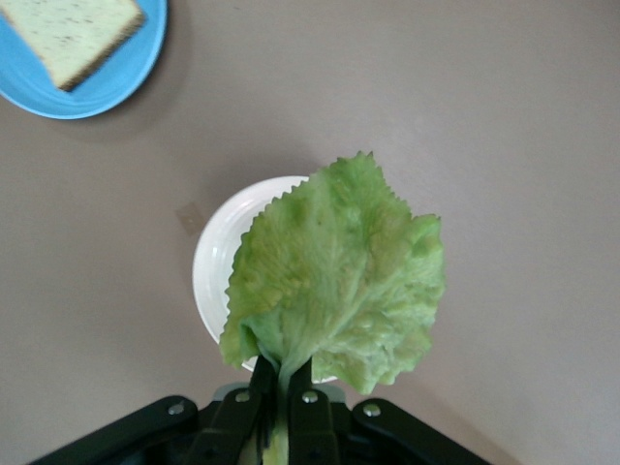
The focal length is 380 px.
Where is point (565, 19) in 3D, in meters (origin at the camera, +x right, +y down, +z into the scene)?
(0.217, -0.184, 0.319)

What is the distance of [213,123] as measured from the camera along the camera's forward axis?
1.179 ft

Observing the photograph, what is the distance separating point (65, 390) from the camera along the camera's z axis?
0.420 m

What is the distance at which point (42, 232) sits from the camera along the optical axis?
0.395 meters

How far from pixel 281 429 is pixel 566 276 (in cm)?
33.5

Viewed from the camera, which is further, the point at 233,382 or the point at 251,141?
the point at 233,382

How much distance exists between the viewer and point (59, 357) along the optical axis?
415 millimetres

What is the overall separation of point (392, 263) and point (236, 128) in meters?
0.260

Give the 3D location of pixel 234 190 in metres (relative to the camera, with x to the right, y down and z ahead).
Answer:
(-0.076, -0.043, 0.366)

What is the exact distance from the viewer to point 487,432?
0.378 metres

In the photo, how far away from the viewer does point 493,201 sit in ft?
1.137

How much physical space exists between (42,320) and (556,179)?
1.789 ft

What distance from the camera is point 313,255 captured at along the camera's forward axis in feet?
0.489

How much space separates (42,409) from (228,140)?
0.376 m

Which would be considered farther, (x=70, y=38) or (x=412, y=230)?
(x=70, y=38)

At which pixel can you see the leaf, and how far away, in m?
[338, 272], 0.146 m

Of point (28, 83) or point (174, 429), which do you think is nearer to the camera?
point (174, 429)

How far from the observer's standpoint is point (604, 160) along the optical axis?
0.333 metres
